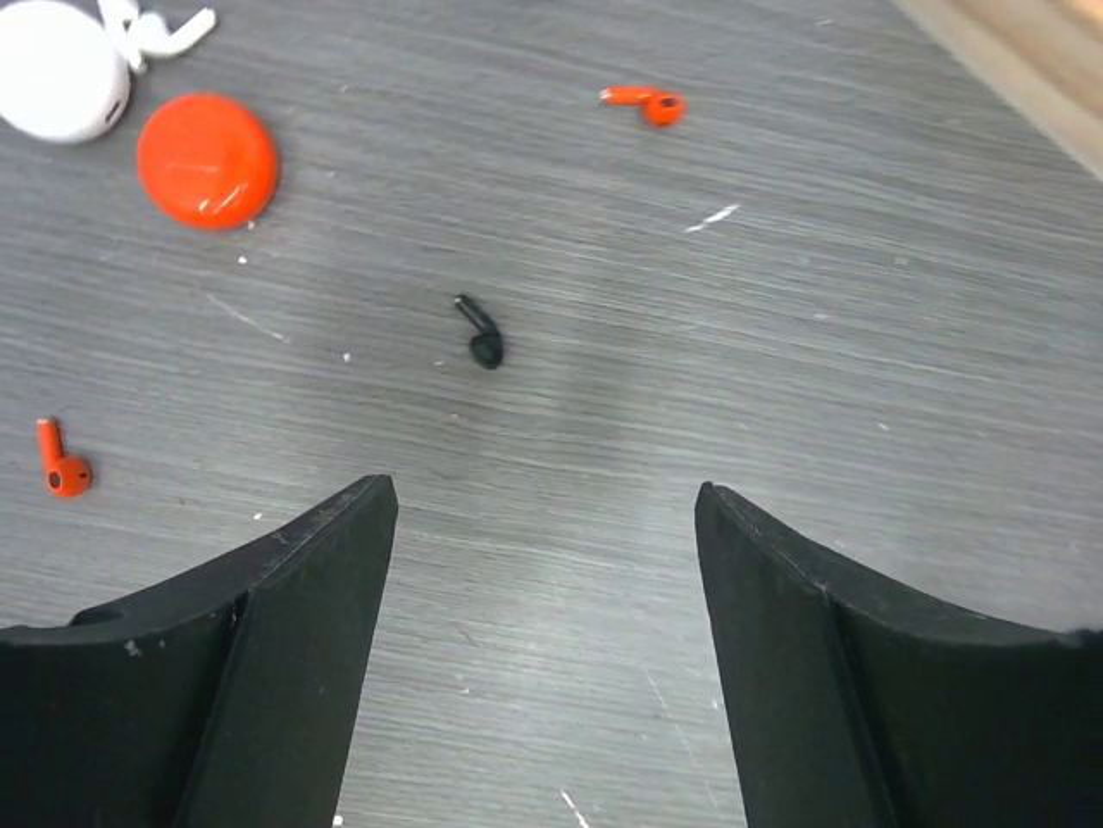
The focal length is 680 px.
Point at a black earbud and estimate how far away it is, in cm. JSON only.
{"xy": [488, 345], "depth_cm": 26.2}
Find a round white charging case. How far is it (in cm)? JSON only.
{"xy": [62, 69], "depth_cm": 24.1}
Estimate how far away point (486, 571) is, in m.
0.275
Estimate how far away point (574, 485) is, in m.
0.276
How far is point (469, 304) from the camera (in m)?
0.266
